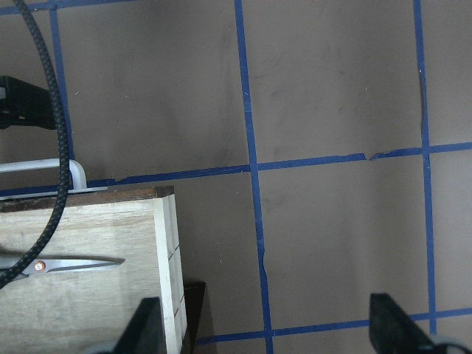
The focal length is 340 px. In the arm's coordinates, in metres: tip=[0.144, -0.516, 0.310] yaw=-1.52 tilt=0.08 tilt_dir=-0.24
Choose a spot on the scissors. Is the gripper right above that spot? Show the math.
Scissors: pixel (43, 265)
Where the gripper would land: (243, 213)
Offset right in the picture ≈ -0.207 m
Offset up in the picture ≈ -0.032 m
Picture right, in the arm's axes = (cos(yaw), sin(yaw)) = (cos(-1.52), sin(-1.52)) = (0.051, -0.999)
Picture up, in the arm's axes = (-sin(yaw), cos(yaw)) = (0.999, 0.051)
Move = offset right × picture right + offset up × picture up = -0.207 × (0.051, -0.999) + (-0.032) × (0.999, 0.051) = (-0.043, 0.205) m
Target = tip + move = (0.144, -0.516) + (-0.043, 0.205) = (0.101, -0.311) m
Distance to move = √((-0.043)² + 0.205²) = 0.209 m
Lined up (within 0.02 m)? 0.209 ≥ 0.02, so no
